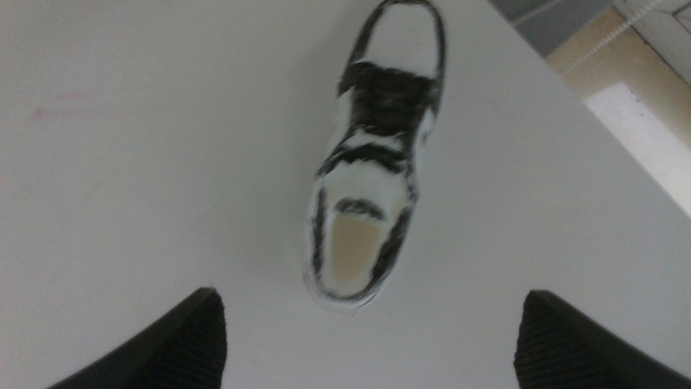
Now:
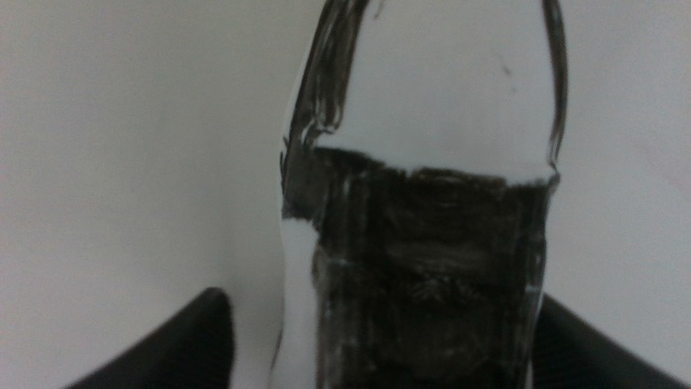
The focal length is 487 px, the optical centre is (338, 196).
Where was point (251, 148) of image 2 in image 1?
[326, 91]
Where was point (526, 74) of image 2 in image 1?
[426, 51]
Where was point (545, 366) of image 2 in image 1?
on the gripper
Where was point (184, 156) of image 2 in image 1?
[298, 91]
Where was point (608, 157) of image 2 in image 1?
[475, 107]
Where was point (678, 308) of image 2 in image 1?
[507, 176]
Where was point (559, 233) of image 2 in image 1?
[454, 138]
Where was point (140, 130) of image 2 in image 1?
[282, 80]
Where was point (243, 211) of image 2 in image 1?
[319, 117]
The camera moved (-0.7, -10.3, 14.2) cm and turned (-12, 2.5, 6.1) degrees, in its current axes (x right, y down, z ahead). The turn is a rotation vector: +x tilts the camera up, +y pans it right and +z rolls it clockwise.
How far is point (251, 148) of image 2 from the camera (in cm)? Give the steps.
Same point in image 1: (326, 91)
Lens distortion: small
With the camera's turn undone = (326, 91) rotated by (12, -2.5, -6.1) degrees = (285, -20)
Shift in y = -20 - 148 = -168 px
Pixels from centre = -20 - 196 = -216 px
Depth = (focal length · move down - pixels from centre · move ahead) / shift = (487 · (-10.3) - (-216) · 14.2) / (-168) = (-5016.1 - (-3067.2)) / (-168) = -1948.9 / (-168) = 11.6 cm
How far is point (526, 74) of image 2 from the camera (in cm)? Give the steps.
Same point in image 1: (426, 51)
Lens distortion: small
With the camera's turn undone = (426, 51) rotated by (12, -2.5, -6.1) degrees = (388, -76)
Shift in y = -76 - 74 = -150 px
Pixels from centre = -76 - 196 = -272 px
Depth = (focal length · move down - pixels from centre · move ahead) / shift = (487 · (-10.3) - (-272) · 14.2) / (-150) = (-5016.1 - (-3862.4)) / (-150) = -1153.7 / (-150) = 7.7 cm
